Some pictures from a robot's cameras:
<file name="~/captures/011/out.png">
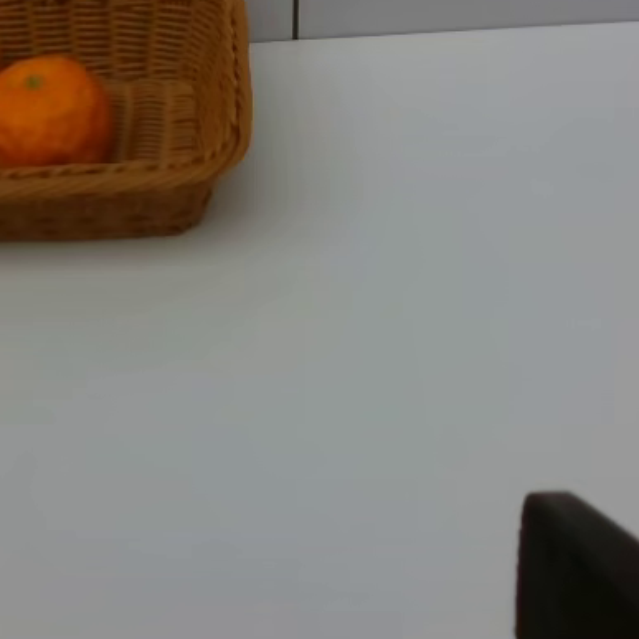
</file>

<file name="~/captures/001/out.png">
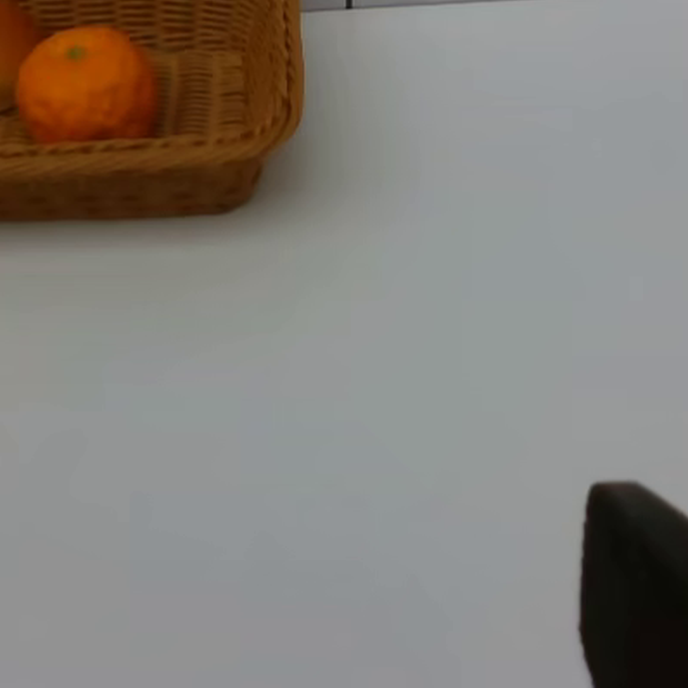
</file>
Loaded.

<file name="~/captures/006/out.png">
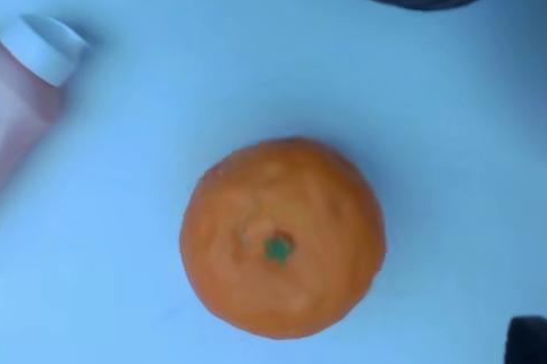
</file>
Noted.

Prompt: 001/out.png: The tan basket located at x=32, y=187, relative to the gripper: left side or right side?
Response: left

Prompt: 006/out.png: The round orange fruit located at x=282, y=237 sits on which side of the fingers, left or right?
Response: right

